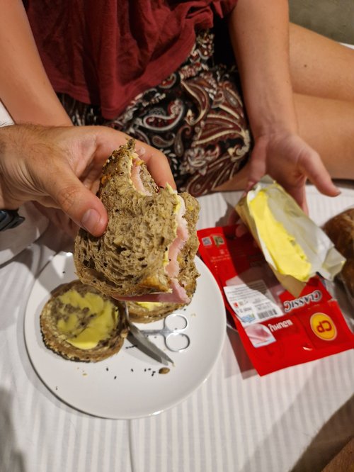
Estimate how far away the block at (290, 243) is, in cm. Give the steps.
Edges: (257, 183), (332, 280)
Actual size ≈ 15.6 cm
Size in pixels = sqrt((332 - 257)^2 + (280 - 183)^2) = 123 px
Focal length ≈ 310 px
Depth = focal length * actual size / size in pixels = 310 * 15.6 / 123 = 39.3 cm
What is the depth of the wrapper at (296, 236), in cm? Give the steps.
Edges: (256, 183), (332, 280)
Actual size ≈ 15.6 cm
Size in pixels = sqrt((332 - 256)^2 + (280 - 183)^2) = 123 px
Depth = focal length * actual size / size in pixels = 310 * 15.6 / 123 = 39.3 cm
